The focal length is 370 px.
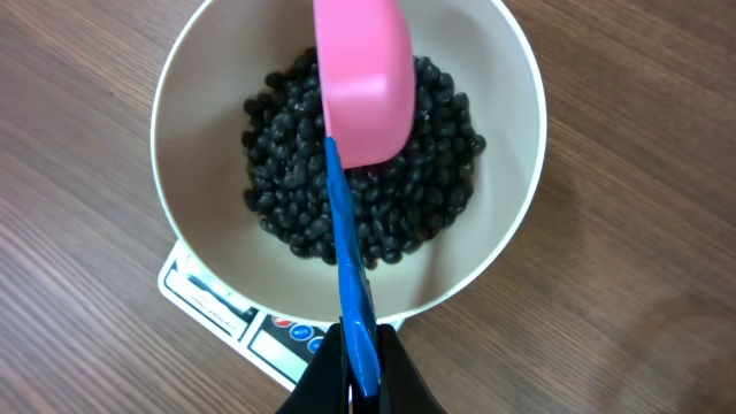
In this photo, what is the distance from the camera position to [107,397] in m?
0.27

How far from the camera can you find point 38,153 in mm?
289

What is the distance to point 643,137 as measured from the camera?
23.7cm

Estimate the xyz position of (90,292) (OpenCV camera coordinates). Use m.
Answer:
(-0.204, 0.064, 0.275)

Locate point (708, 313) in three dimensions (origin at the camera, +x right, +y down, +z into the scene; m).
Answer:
(0.210, 0.065, 0.225)

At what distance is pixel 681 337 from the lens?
22.5cm

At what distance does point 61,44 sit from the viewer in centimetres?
29.4

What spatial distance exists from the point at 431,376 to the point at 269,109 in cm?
19.4

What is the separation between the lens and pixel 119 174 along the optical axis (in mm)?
279

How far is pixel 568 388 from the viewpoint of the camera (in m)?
0.23

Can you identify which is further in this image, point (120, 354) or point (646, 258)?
point (120, 354)

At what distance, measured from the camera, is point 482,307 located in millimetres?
241

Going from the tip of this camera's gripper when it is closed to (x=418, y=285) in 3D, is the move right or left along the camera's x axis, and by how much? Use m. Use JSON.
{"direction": "right", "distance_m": 0.024}

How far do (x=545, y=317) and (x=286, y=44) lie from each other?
227 mm

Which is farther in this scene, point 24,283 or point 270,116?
point 24,283

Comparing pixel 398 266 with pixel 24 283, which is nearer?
pixel 398 266

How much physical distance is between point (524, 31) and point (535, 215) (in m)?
0.12

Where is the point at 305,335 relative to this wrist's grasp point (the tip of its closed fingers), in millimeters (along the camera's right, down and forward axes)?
(-36, 46, 138)

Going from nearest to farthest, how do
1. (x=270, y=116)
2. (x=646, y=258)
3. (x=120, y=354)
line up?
1. (x=270, y=116)
2. (x=646, y=258)
3. (x=120, y=354)

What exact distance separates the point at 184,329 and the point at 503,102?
25.2 cm

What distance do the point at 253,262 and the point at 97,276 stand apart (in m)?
0.18

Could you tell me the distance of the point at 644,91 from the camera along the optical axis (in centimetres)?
23.9

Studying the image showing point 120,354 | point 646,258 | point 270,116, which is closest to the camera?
point 270,116

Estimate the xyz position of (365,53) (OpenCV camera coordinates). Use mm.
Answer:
(0, -50, 122)

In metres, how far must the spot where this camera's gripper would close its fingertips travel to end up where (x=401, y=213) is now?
0.11

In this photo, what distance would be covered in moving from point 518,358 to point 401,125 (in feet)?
0.60

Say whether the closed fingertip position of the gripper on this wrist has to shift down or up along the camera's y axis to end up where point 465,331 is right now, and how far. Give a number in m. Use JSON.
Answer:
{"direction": "down", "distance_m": 0.046}
